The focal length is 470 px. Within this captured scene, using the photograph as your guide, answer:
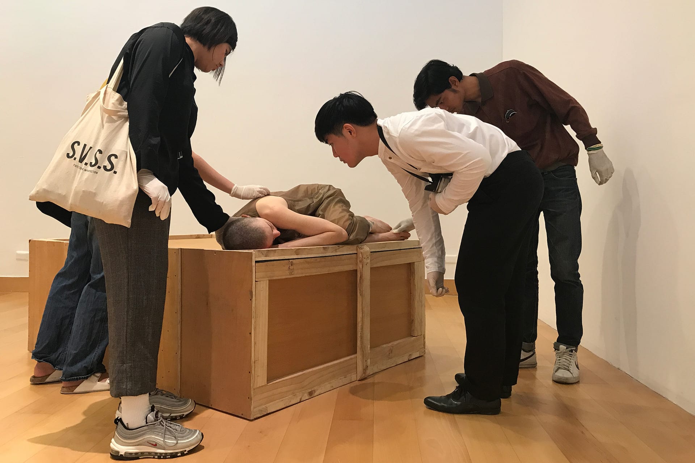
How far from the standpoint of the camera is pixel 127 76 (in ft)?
3.89

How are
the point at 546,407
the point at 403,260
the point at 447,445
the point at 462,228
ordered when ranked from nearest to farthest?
1. the point at 447,445
2. the point at 546,407
3. the point at 403,260
4. the point at 462,228

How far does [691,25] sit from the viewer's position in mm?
1440

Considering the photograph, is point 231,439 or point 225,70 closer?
point 231,439

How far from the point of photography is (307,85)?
3.93 meters

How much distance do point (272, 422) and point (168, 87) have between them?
3.23 ft

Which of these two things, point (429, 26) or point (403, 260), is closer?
point (403, 260)

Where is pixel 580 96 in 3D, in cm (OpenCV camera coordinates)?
(116, -68, 234)

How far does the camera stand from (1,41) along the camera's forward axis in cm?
390

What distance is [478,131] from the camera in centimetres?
141

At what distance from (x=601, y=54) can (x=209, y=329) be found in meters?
2.01

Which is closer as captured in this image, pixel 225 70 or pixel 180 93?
pixel 180 93

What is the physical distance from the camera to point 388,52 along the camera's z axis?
12.8 feet

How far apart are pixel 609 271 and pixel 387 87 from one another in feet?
8.05

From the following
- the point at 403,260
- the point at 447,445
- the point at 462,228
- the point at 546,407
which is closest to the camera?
the point at 447,445

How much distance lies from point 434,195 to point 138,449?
1050 mm

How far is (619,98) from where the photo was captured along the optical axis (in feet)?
6.31

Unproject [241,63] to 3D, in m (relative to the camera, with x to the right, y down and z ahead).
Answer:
(-0.89, -1.42, 3.95)

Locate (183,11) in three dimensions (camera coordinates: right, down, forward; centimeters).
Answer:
(-140, -187, 399)

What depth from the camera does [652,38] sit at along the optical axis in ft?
5.43

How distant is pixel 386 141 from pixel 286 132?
2694 mm

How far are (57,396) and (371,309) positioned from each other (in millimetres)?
1158

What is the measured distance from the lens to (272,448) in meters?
1.20
